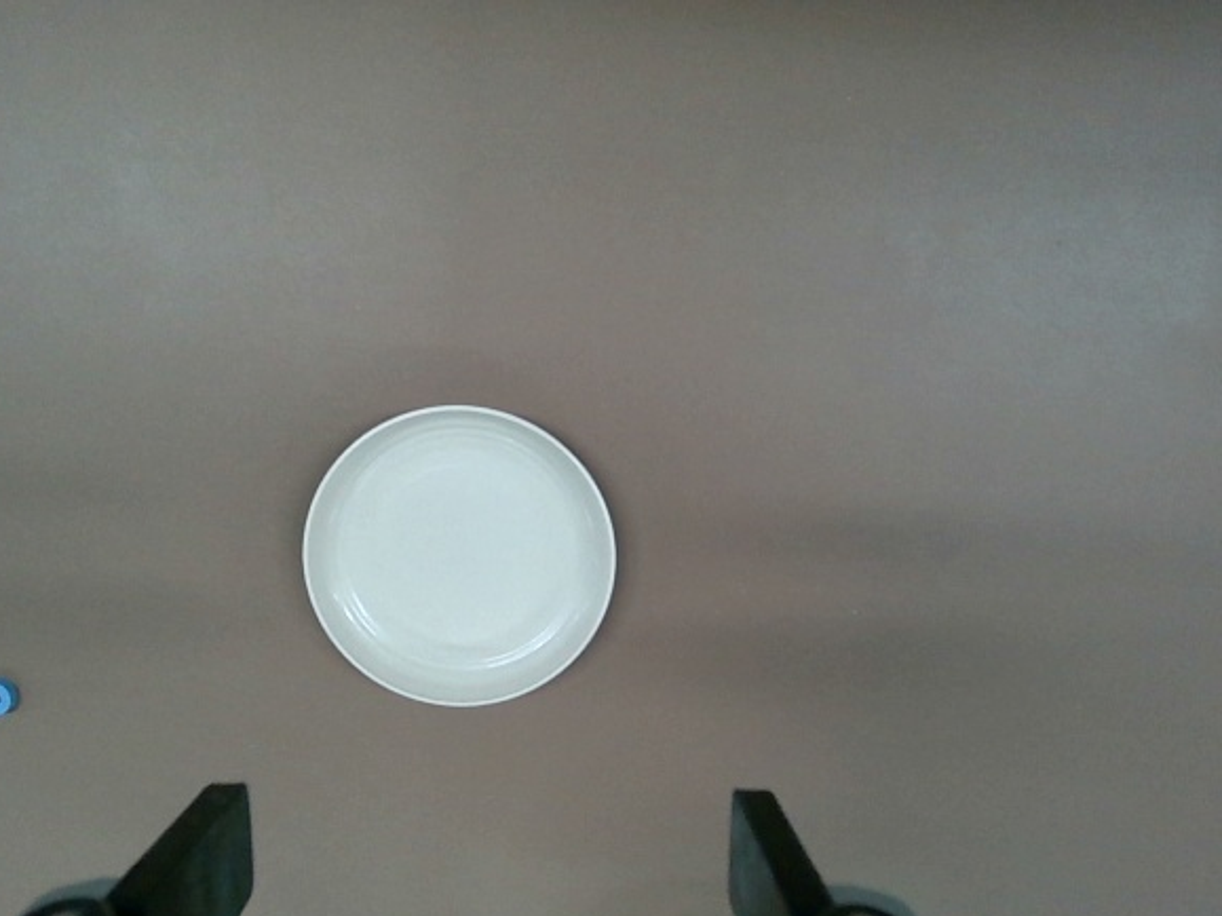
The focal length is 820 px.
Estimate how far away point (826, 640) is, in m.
0.56
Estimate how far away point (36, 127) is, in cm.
49.0
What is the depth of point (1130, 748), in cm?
57.6
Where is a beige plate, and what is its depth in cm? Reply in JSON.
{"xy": [461, 554], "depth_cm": 54.1}
